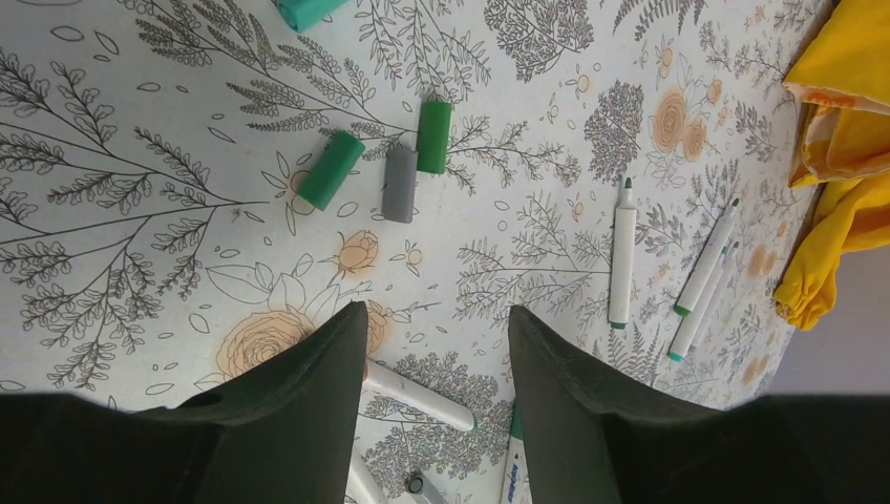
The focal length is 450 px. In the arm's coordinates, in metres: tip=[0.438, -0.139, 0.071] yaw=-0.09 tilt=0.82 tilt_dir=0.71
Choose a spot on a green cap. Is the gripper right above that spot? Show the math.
Green cap: at (332, 168)
Spot straight below the gripper: (355, 262)
Offset right in the image ≈ -0.011 m
Offset up in the image ≈ 0.043 m
Image right, in the arm's axes = (cos(yaw), sin(yaw)) = (cos(-0.09), sin(-0.09)) = (0.996, -0.090)
Image up, in the arm's axes = (-sin(yaw), cos(yaw)) = (0.090, 0.996)
Move = offset right * image right + offset up * image up = -0.011 * (0.996, -0.090) + 0.043 * (0.090, 0.996) = (-0.007, 0.044) m
Target = tip + move = (0.438, -0.139) + (-0.007, 0.044) = (0.431, -0.095) m
Length of the move = sqrt((-0.007)^2 + 0.044^2) = 0.045 m
Lined up (within 0.02 m)? 0.045 >= 0.02, so no
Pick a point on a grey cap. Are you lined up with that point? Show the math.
Grey cap: at (397, 209)
Spot straight below the gripper: (355, 262)
Offset right in the image ≈ 0.017 m
Offset up in the image ≈ 0.023 m
Image right, in the arm's axes = (cos(yaw), sin(yaw)) = (cos(-0.09), sin(-0.09)) = (0.996, -0.090)
Image up, in the arm's axes = (-sin(yaw), cos(yaw)) = (0.090, 0.996)
Move = offset right * image right + offset up * image up = 0.017 * (0.996, -0.090) + 0.023 * (0.090, 0.996) = (0.019, 0.021) m
Target = tip + move = (0.438, -0.139) + (0.019, 0.021) = (0.457, -0.118) m
Length of the move = sqrt(0.019^2 + 0.021^2) = 0.028 m
Lined up (within 0.02 m)? 0.028 >= 0.02, so no
